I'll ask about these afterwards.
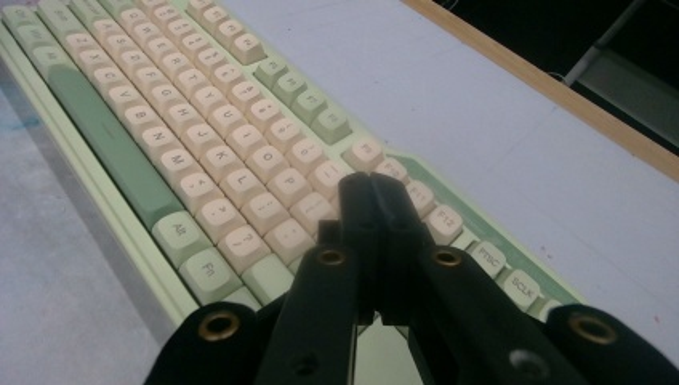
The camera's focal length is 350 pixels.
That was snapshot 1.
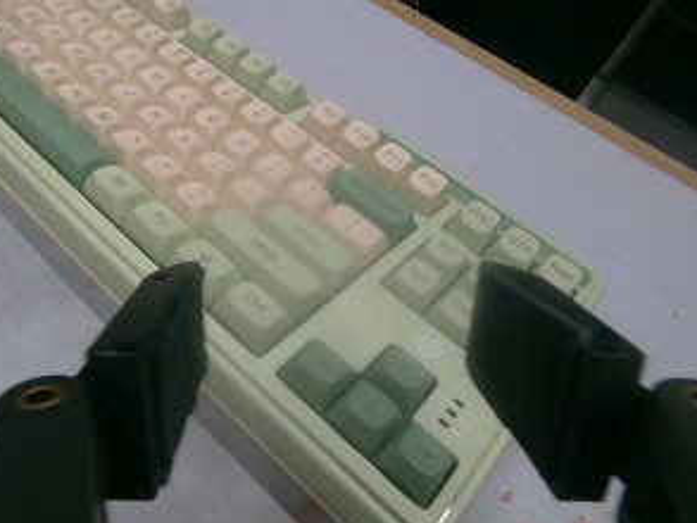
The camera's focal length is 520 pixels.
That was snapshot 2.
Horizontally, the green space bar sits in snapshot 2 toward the left.
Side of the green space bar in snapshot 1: left.
